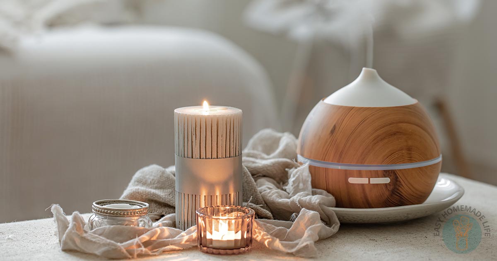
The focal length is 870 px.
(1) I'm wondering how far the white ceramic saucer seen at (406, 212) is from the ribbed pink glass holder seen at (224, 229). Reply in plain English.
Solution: 212 mm
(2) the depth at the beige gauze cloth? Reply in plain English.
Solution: I'd say 982 mm.
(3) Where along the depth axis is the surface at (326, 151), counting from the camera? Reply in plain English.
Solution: Close to 965 mm.
